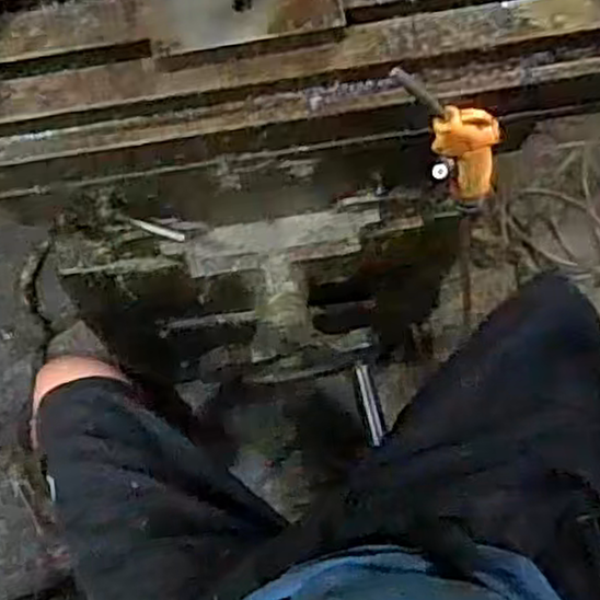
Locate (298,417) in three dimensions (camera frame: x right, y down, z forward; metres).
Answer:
(-0.006, 0.206, 1.342)

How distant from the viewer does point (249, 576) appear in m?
0.617

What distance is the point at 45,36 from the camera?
0.541 m

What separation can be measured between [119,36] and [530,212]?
41.87 inches

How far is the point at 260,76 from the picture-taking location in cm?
54.1

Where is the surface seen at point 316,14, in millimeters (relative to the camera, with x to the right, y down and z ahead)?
(9, -185, 530)

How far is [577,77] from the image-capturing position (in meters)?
0.546

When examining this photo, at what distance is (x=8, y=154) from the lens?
1.710ft

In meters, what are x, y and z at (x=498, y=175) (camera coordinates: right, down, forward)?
(0.355, -0.221, 1.472)

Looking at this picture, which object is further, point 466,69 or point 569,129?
point 569,129

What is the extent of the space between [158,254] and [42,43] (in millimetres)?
220

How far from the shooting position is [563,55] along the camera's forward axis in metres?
0.567

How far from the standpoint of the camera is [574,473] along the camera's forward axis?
0.637 meters

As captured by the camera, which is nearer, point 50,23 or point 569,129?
point 50,23

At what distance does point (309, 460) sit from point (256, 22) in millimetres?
929

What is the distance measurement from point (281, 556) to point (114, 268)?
0.309 metres

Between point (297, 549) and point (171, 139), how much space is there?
342 millimetres

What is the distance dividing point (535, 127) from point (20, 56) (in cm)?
108.3

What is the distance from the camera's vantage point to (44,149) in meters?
0.523

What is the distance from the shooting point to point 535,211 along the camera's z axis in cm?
145.6
